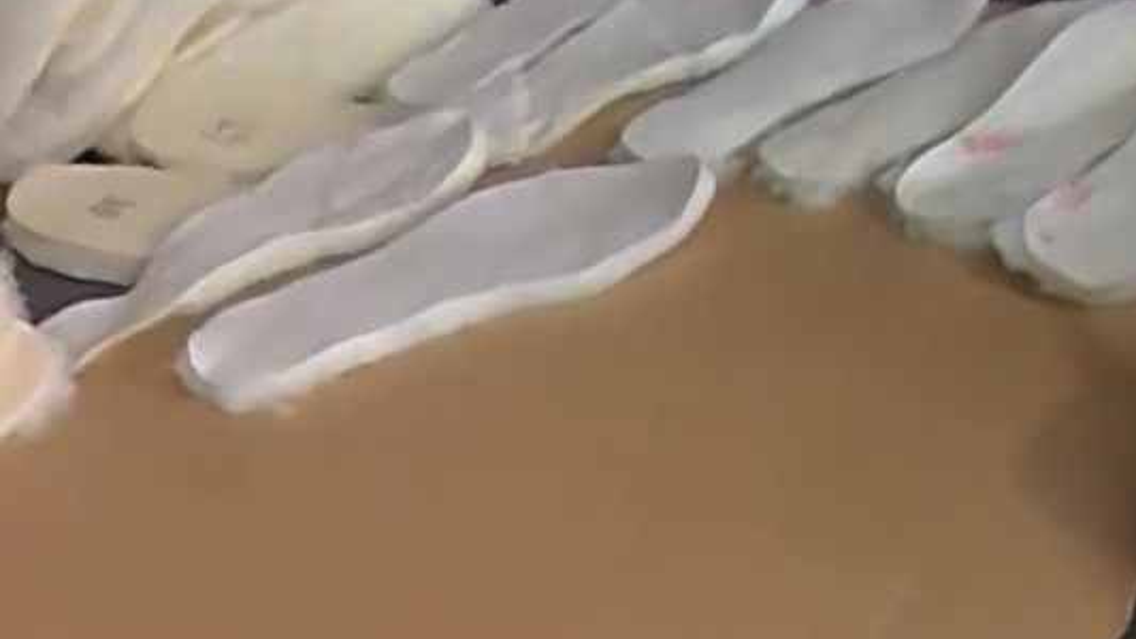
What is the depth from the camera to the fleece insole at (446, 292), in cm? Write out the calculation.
Edge pixels: (179, 367), (716, 181)
True span across the line of sight: about 29.9 cm
Apparent span = sqrt((716 - 179)^2 + (367 - 181)^2) = 568 px
Focal length: about 1280 px
Depth = focal length * true span / apparent span = 1280 * 29.9 / 568 = 67.4 cm
